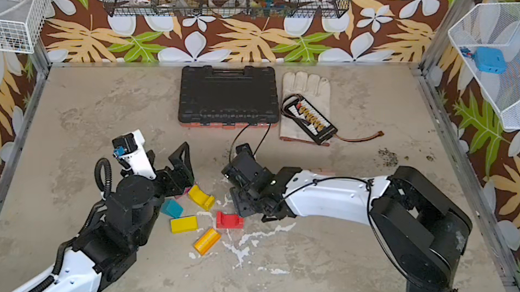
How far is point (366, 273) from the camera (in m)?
0.848
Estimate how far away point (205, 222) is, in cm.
91.0
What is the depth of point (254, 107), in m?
1.076
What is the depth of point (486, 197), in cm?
100.6
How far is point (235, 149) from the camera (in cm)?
103.6
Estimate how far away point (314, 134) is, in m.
1.038
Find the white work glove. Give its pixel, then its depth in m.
(316, 90), 1.149 m
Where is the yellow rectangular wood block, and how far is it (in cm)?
(189, 224), 90.6 cm
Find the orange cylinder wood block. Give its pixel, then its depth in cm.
(205, 243), 87.6 cm
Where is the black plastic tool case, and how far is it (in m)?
(248, 95), 1.103 m
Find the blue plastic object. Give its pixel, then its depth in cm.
(488, 59), 87.5 cm
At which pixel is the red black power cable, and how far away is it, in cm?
(380, 132), 106.8 cm
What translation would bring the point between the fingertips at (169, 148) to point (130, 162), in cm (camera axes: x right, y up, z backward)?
-5.3, -1.3, 11.0
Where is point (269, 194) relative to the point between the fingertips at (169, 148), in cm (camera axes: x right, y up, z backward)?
18.4, -6.6, 11.6
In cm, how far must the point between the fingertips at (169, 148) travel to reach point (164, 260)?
26.0
